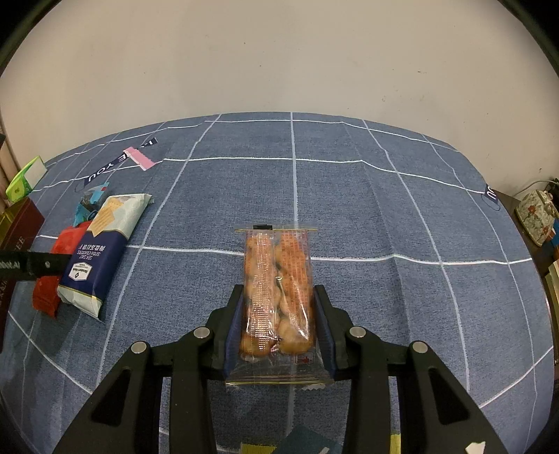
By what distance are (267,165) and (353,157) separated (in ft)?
0.340

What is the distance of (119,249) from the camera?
140 mm

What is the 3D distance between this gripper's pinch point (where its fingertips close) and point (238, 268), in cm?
3.4

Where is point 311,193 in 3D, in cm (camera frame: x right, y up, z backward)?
(3.0, 3.9, -19.0)

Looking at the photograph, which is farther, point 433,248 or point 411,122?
point 411,122

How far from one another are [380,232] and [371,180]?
0.073 m

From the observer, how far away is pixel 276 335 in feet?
0.310

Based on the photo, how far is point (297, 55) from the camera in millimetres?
252

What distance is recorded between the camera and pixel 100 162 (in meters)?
0.262

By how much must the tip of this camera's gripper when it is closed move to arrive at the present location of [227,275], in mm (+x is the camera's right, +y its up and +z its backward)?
(-34, 11, -9)

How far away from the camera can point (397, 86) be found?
10.32 inches

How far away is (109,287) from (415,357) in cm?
19.4

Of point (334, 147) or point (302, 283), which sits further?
point (334, 147)

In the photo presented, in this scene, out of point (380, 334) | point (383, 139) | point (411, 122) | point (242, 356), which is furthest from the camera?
point (411, 122)

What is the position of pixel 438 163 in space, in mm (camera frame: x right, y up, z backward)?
(243, 112, -246)

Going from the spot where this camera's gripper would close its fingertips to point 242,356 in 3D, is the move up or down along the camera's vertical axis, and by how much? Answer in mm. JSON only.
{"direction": "down", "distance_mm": 20}

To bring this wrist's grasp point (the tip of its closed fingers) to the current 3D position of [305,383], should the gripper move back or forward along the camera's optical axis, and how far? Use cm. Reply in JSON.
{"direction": "back", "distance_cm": 3.8}

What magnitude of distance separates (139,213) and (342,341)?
0.190 m

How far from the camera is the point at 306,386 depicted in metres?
0.094

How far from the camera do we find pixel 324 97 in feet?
0.997

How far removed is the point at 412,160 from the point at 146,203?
326 mm

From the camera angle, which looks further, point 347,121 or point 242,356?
point 347,121

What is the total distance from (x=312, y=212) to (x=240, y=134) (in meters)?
0.173

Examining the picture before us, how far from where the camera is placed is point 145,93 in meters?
0.294

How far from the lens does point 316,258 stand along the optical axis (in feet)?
0.482

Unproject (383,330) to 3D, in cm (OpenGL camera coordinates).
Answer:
(6.4, -5.7, -11.2)

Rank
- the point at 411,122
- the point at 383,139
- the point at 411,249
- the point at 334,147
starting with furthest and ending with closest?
the point at 411,122 → the point at 383,139 → the point at 334,147 → the point at 411,249
